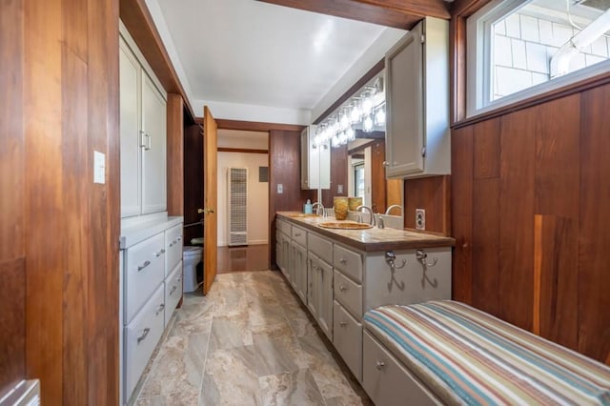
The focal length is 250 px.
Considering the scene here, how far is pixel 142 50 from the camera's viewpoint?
174 cm

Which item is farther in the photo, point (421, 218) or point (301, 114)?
point (301, 114)

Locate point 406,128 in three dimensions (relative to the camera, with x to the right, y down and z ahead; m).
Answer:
(0.63, -0.47, 1.58)

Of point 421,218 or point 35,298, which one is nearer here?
point 35,298

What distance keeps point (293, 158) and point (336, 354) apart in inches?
105

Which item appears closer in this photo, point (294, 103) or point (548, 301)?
point (548, 301)

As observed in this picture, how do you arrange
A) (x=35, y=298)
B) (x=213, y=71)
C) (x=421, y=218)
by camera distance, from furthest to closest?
(x=213, y=71), (x=421, y=218), (x=35, y=298)

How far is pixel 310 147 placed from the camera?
3500 mm

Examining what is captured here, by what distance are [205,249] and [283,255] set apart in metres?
0.94

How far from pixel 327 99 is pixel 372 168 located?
1.31m

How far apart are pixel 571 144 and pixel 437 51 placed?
2.83 ft

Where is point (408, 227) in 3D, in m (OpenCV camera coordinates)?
(0.74, 0.17, 1.81)

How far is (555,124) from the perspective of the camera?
102 cm

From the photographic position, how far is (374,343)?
1.18 m

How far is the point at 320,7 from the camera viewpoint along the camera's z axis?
1404 mm

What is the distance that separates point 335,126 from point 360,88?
0.58m

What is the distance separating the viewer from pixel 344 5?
4.56 ft

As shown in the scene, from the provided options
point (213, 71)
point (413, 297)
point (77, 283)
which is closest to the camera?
point (77, 283)

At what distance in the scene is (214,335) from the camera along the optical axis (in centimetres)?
194

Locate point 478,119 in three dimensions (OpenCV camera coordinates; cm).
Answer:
(91, -44, 133)

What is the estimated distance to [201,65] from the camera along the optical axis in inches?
99.0

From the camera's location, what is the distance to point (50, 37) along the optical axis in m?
0.66

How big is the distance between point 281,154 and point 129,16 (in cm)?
240
